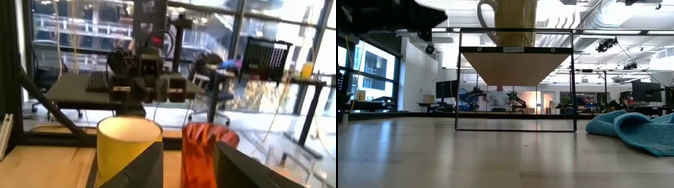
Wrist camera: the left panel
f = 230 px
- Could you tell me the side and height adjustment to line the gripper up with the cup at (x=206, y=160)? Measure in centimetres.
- 4.6 cm right; 13.6 cm down
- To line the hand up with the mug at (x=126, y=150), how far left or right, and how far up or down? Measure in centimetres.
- 6.5 cm left; 9.5 cm down
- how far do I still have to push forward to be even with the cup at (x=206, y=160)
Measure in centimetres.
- 20.4 cm
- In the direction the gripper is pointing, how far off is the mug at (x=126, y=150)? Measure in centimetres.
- 16.3 cm
